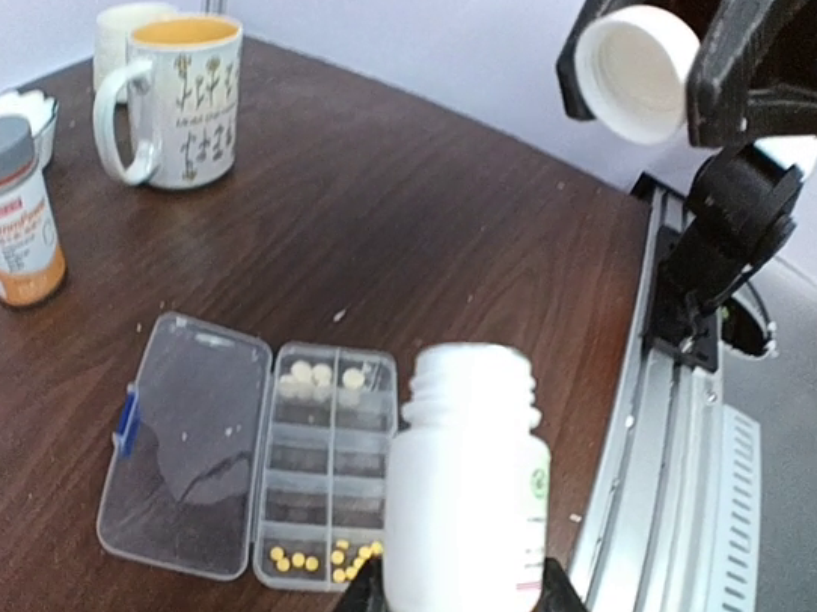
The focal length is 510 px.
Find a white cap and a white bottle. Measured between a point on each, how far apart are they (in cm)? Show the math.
White cap: at (638, 50), depth ≈ 7.9 cm
White bottle: at (466, 508), depth ≈ 7.4 cm
Difference across the image ≈ 8.4 cm
Depth difference = 7.9 - 7.4 = 0.5 cm
Distance = sqrt(difference across the image^2 + depth difference^2) = sqrt(8.4^2 + 0.5^2) = 8.4 cm
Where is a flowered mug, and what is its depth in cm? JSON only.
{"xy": [181, 71], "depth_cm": 27.5}
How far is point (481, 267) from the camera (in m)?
0.383
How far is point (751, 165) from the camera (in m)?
0.328
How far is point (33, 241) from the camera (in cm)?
22.0
